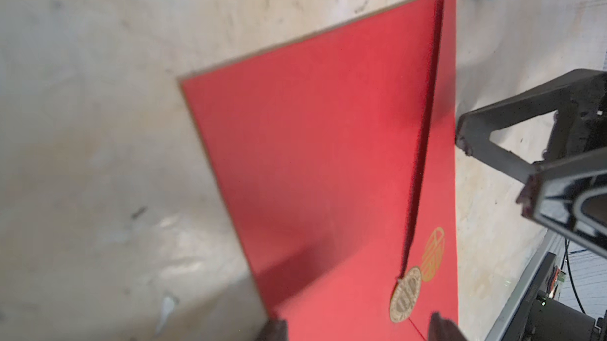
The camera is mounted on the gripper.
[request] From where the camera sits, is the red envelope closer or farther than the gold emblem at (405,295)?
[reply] Closer
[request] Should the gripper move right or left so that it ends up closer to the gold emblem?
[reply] Right
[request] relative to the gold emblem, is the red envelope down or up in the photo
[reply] Up
